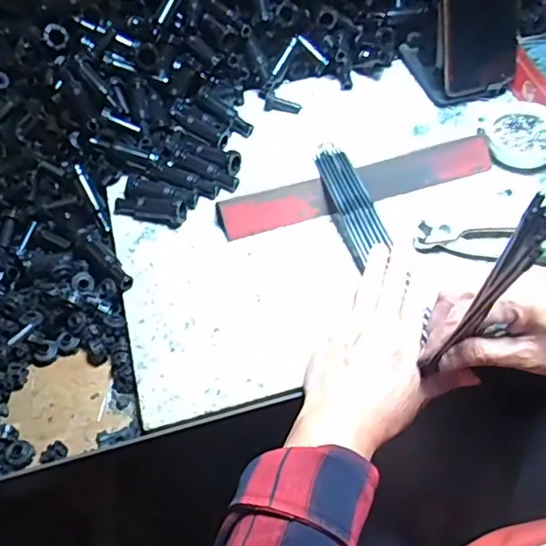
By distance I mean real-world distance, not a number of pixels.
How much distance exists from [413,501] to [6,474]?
2.707 ft

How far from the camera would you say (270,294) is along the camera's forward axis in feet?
1.604

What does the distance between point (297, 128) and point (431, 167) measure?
155 mm

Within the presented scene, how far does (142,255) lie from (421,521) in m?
0.799

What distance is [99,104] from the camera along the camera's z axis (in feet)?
1.863

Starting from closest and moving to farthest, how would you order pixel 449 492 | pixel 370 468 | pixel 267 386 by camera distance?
1. pixel 370 468
2. pixel 267 386
3. pixel 449 492

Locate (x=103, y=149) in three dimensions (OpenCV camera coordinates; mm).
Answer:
(-165, -120, 562)

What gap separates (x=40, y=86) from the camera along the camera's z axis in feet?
1.838

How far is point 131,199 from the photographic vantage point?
53.9 centimetres

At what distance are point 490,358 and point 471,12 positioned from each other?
0.417 meters

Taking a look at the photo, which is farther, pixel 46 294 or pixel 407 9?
pixel 407 9

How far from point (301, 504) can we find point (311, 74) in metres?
0.490

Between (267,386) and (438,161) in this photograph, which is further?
(438,161)

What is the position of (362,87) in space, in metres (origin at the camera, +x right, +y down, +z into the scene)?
(0.101, -0.210, 0.651)

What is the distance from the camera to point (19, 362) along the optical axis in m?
0.472

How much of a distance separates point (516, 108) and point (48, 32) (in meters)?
0.488

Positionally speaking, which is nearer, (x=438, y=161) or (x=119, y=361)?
(x=119, y=361)

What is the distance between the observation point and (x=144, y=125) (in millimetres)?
582

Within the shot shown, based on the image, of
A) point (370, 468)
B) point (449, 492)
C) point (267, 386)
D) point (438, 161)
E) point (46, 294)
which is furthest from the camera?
point (449, 492)

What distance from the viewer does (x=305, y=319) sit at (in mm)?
466

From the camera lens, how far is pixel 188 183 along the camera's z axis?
0.550 m

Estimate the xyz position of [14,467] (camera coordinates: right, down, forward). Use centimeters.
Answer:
(-19.3, 14.6, 43.0)

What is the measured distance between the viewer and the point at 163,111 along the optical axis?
2.003 feet
